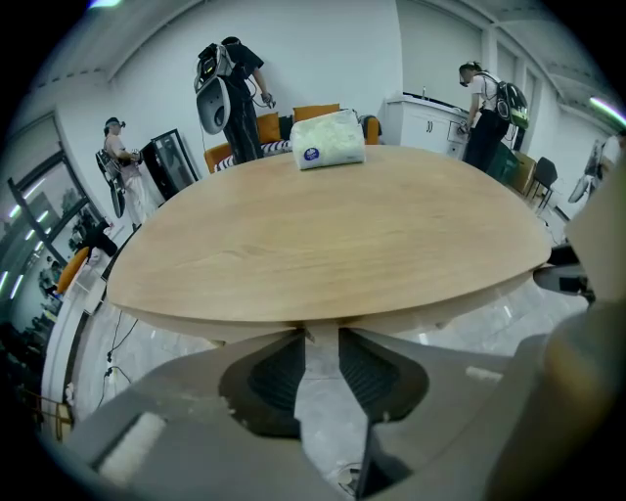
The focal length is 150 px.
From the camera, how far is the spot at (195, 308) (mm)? 95
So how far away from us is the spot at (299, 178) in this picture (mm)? 239
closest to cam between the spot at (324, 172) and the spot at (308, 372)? spot at (324, 172)
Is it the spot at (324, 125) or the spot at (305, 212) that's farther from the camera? spot at (324, 125)
